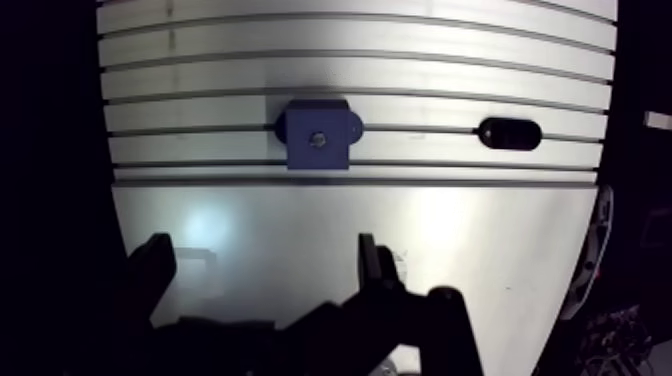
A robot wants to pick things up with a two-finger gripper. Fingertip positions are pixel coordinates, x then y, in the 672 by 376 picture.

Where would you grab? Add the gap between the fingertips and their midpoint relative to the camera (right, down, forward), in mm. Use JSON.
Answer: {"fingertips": [[282, 132], [354, 133]], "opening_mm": 90, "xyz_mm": [-17, -81, 473]}

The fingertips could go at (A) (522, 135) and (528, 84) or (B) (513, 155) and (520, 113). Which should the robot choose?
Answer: B

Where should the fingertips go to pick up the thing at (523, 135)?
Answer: [[511, 159], [518, 109]]

